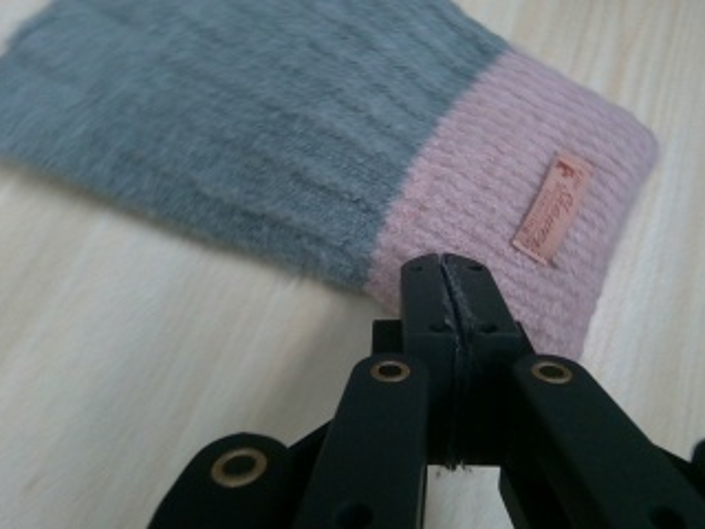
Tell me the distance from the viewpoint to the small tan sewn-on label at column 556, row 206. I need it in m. 0.139 m
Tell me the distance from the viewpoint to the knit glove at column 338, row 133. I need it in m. 0.132 m
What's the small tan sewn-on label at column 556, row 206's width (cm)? 1.2 cm
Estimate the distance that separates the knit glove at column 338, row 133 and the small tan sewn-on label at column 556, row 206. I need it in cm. 6.6 cm
